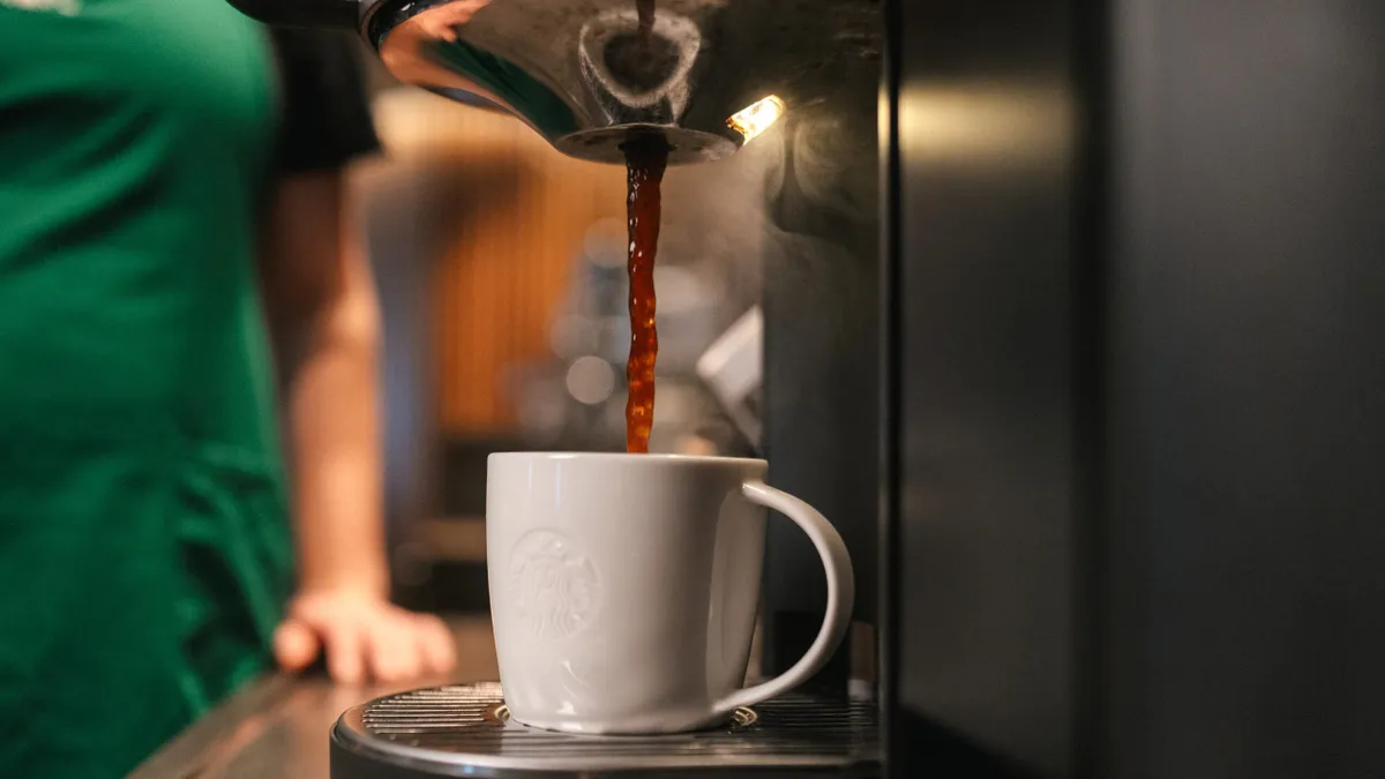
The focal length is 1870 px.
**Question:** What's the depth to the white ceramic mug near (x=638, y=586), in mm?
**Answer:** About 608 mm.

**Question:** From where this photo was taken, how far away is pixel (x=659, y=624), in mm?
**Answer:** I'd estimate 610 mm.

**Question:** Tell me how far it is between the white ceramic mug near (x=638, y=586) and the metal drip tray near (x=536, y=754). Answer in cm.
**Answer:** Roughly 6.2 cm.

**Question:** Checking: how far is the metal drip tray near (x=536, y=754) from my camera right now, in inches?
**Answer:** The depth is 23.4 in.

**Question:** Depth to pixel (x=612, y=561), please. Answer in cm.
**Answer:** Somewhere near 60.6 cm.

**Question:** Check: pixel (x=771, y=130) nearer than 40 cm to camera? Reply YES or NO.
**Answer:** NO

